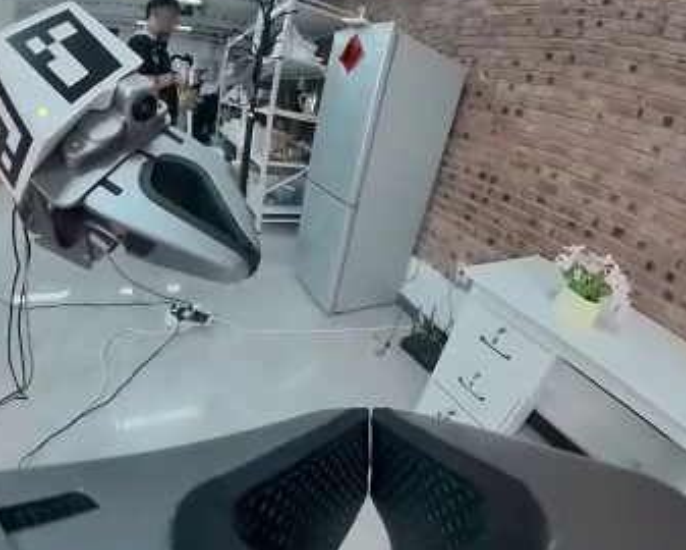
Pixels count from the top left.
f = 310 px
Query: Which is farther out, pixel (110, 66) or pixel (471, 420)?
Result: pixel (471, 420)
Query: What depth does the camera see pixel (330, 145) at? (in cm) Roughly is fine.
Result: 157 cm
Query: What is the distance between pixel (145, 225) and pixel (471, 420), measured point to point? (in cm) Roughly is fine.
Result: 113 cm
Query: What's the depth of pixel (430, 412) in this frame? (in cm) Roughly is fine.
Result: 115 cm
Query: What is the distance between the camera and pixel (145, 225)? (in cm) Roughly is fine.
Result: 15 cm
